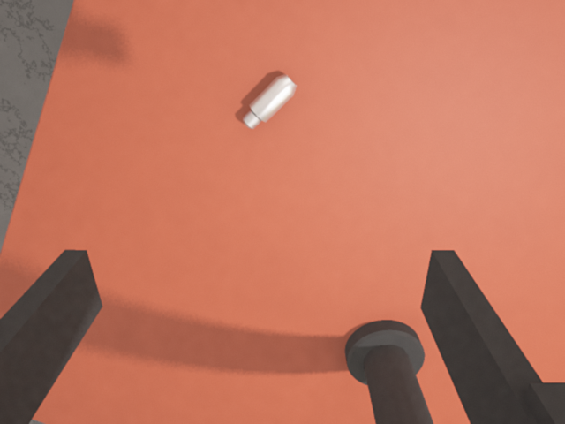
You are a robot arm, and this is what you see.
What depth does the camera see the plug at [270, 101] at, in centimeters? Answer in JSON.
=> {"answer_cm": 32.8}
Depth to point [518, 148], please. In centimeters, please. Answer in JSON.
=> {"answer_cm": 36.5}
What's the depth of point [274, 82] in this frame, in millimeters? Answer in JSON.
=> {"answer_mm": 327}
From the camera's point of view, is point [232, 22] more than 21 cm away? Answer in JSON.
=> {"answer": true}
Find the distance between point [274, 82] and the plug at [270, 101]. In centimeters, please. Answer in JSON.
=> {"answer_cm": 1.5}
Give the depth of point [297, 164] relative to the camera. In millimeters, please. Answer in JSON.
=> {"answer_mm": 374}
